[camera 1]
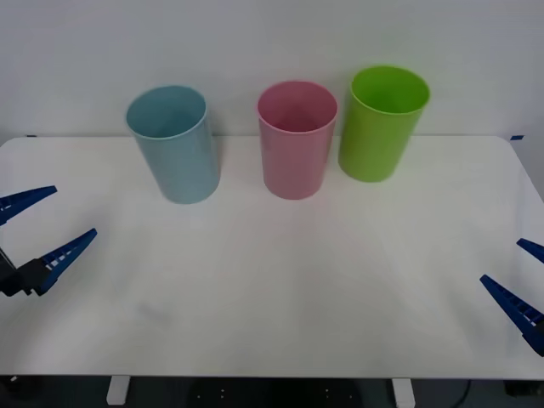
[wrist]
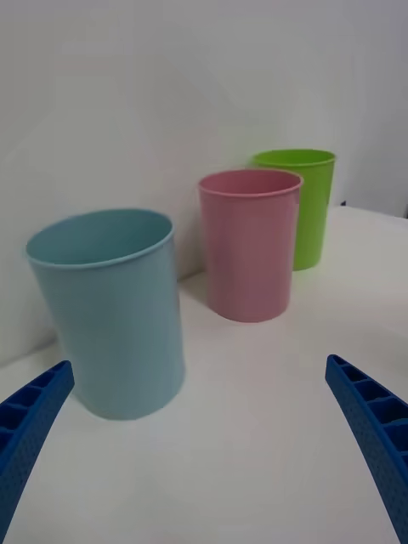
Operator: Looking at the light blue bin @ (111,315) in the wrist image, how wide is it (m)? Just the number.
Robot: 0.137
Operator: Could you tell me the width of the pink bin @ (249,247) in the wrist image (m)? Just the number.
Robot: 0.143
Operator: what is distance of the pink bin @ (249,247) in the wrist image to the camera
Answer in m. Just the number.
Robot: 0.496
